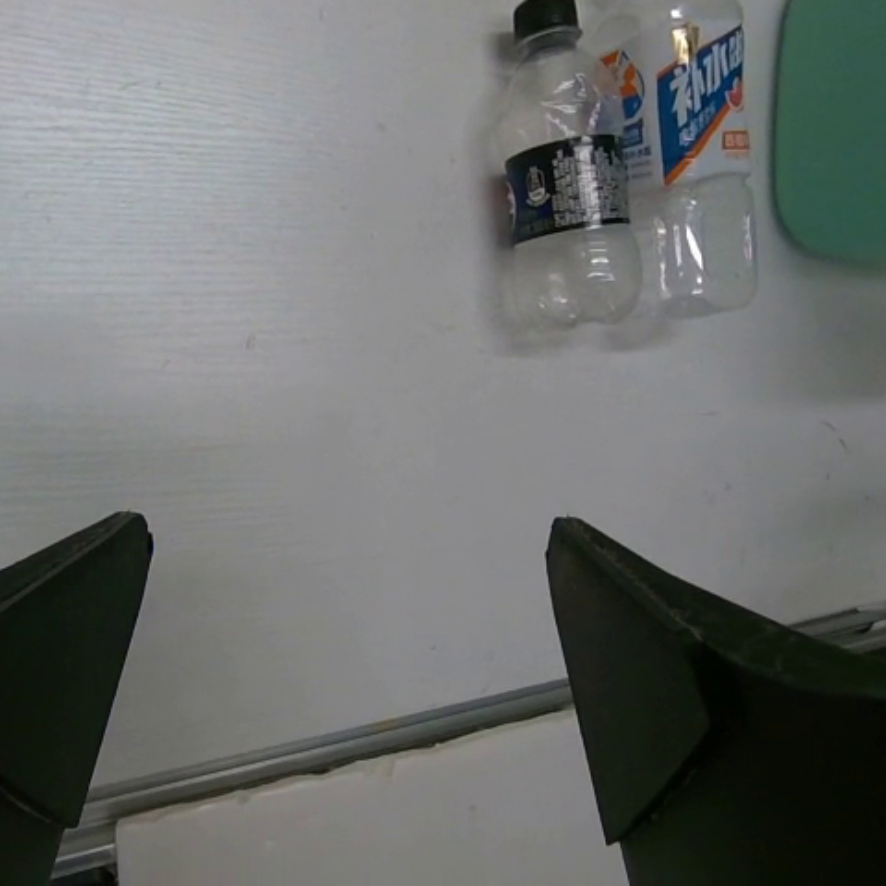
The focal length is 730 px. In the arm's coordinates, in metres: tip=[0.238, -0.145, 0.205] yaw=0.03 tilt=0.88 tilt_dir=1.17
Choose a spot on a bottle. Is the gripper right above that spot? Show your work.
Bottle: at (574, 272)
Where the gripper would land: (167, 444)
Error right in the image ≈ 0.178 m
Error up in the image ≈ 0.079 m
Image right, in the arm's axes = (cos(yaw), sin(yaw)) = (cos(0.03), sin(0.03)) = (1.000, 0.030)
Image up, in the arm's axes = (-sin(yaw), cos(yaw)) = (-0.030, 1.000)
Move = error right * image right + error up * image up = 0.178 * (1.000, 0.030) + 0.079 * (-0.030, 1.000) = (0.176, 0.084) m
Target = tip + move = (0.238, -0.145) + (0.176, 0.084) = (0.414, -0.061) m
Length of the move = sqrt(0.176^2 + 0.084^2) = 0.195 m
Lined up (within 0.02 m)? 0.195 >= 0.02, so no
